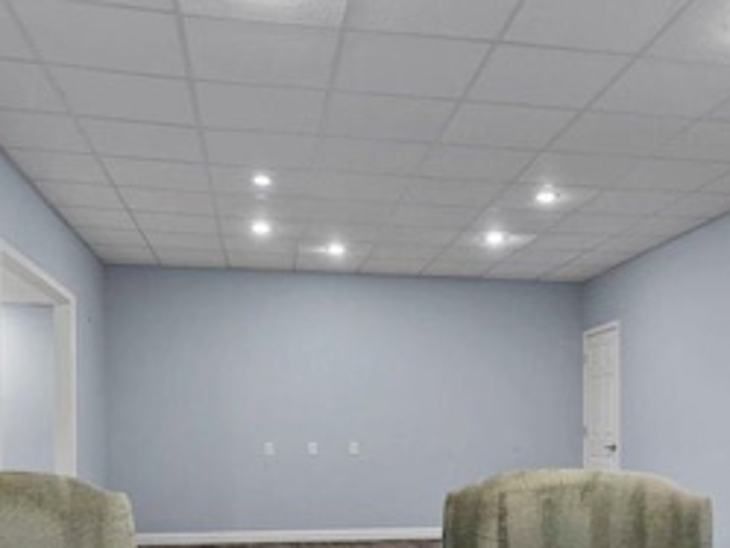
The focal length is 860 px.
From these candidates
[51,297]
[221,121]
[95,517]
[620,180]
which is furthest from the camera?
[51,297]

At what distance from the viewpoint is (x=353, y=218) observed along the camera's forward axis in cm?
630

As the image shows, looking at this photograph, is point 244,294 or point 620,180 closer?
point 620,180

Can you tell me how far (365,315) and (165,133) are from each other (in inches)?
158

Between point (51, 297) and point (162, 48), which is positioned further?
point (51, 297)

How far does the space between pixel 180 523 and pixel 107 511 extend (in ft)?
18.3

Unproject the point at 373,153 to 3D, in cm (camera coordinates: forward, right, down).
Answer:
(491, 7, -63)

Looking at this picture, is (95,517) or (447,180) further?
(447,180)

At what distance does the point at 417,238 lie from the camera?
22.7ft

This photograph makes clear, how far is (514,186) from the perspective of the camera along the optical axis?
547cm

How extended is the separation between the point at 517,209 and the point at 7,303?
433 cm

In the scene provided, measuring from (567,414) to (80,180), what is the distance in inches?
205

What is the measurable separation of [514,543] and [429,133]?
256 centimetres

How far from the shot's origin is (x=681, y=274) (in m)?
6.69

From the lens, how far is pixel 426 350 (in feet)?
27.7

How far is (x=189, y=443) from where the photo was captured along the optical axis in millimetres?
8012

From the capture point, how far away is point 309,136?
15.3 ft

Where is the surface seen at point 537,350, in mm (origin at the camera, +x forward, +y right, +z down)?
(8634, 1774, 790)

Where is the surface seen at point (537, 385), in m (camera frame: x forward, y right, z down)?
(8.57, 1.77, 1.14)

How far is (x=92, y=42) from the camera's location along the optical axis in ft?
12.1

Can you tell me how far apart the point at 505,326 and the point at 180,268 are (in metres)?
3.18

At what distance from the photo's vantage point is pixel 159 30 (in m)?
3.55

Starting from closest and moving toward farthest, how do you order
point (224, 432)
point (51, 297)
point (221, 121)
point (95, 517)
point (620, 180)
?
point (95, 517)
point (221, 121)
point (620, 180)
point (51, 297)
point (224, 432)
